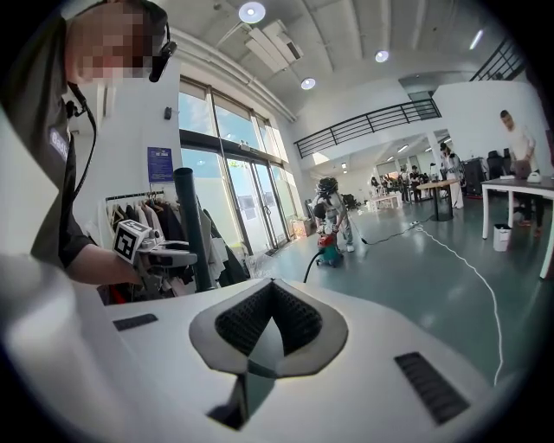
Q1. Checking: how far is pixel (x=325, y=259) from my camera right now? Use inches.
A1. 75.4 inches

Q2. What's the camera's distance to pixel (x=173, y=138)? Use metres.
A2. 1.341 metres

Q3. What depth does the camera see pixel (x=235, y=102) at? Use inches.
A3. 122.1 inches

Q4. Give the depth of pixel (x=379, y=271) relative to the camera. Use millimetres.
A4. 1324 millimetres

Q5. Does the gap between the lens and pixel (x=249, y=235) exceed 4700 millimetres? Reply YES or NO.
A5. NO

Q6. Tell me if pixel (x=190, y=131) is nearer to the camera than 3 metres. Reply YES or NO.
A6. YES

